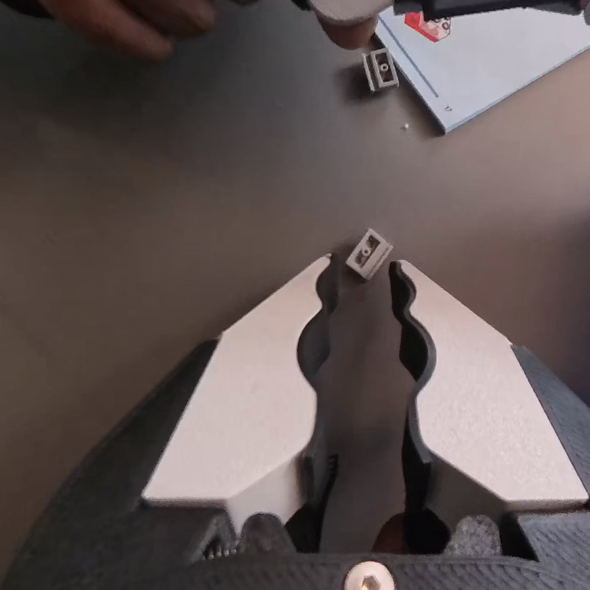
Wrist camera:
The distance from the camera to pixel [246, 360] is 9 cm.
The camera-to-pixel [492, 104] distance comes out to 16 cm.
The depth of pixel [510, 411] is 7 cm.
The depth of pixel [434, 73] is 17 cm.
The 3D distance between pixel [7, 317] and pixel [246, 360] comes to 12 cm.
